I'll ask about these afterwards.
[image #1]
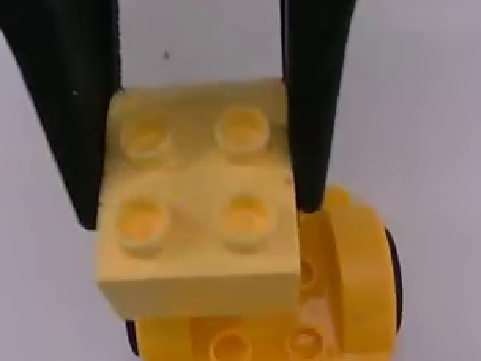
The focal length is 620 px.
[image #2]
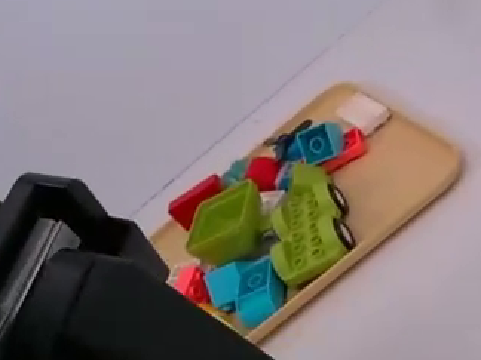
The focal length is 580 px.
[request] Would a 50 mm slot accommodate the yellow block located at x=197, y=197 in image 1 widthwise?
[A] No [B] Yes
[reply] [B]
